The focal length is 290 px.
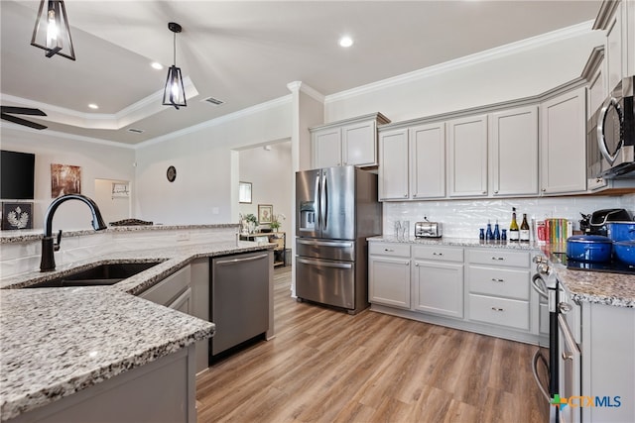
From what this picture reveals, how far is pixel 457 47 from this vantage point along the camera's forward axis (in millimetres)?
3113

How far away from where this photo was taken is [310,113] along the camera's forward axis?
13.6 ft

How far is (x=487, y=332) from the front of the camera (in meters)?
2.76

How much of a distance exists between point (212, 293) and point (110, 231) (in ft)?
2.84

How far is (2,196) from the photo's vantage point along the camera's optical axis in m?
5.07

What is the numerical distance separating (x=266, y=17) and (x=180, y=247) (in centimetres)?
219

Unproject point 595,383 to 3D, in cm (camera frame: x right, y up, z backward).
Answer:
(99, -62, -103)

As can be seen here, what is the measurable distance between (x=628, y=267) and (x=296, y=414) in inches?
74.8

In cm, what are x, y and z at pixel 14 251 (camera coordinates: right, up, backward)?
(-141, -18, -134)

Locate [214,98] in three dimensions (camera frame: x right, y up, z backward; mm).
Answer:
(-1577, 1737, -4422)

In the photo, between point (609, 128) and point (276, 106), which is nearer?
point (609, 128)

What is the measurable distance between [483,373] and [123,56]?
4.74 metres

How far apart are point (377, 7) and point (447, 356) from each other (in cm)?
302

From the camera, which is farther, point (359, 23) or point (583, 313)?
point (359, 23)

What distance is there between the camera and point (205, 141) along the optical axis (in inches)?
221

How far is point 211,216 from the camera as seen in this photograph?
17.9 feet

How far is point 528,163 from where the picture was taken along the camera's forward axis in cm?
280

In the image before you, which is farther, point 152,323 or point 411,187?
point 411,187

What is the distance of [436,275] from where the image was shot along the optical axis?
3000 mm

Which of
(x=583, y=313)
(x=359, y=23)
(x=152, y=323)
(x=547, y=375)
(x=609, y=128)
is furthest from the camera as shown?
(x=359, y=23)

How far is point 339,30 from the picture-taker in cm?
280

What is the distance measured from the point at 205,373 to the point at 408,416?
1.41 m

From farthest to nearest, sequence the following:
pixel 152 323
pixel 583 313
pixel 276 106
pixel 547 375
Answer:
pixel 276 106 → pixel 547 375 → pixel 583 313 → pixel 152 323
